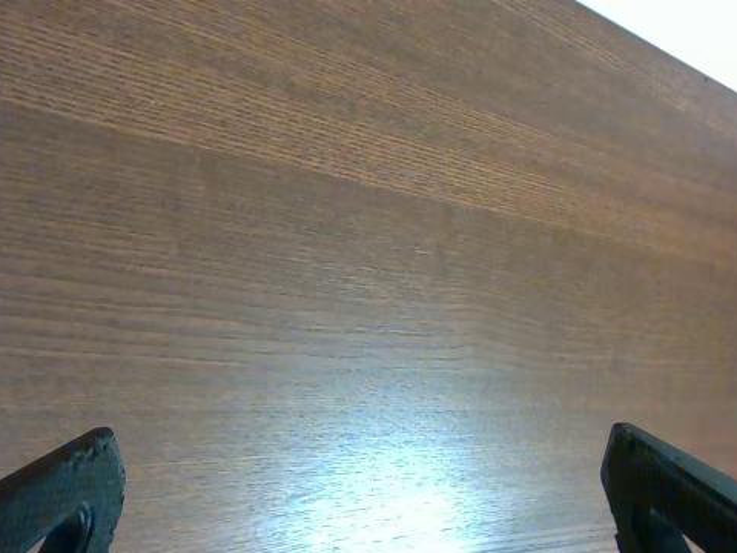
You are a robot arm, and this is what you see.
Question: Does the gap between the lens and the spot at pixel [240, 225] exceed 0.2 metres?
Answer: Yes

Question: Between the spot at pixel [258, 56] and the spot at pixel [544, 31], what's closest to the camera?
Answer: The spot at pixel [258, 56]

Question: What's the camera depth reading for the spot at pixel [728, 357]? (in m)
Answer: 0.493 metres

Question: Depth to the spot at pixel [297, 441], please. (in m)
Answer: 0.283 metres

Question: How much distance lies between the spot at pixel [297, 441] and the spot at pixel [240, 225], point to point? (in m)
Answer: 0.126 metres

